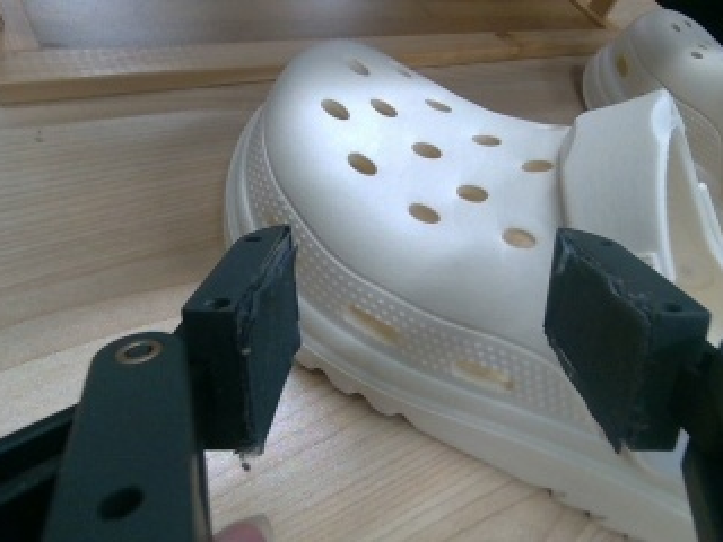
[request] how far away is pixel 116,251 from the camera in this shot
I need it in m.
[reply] 0.179
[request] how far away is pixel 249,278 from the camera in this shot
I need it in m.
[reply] 0.085
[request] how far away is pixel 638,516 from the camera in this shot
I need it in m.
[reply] 0.158
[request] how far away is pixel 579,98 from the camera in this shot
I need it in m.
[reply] 0.344
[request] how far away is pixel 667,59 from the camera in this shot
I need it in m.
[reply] 0.285
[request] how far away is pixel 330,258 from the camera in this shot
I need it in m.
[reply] 0.152
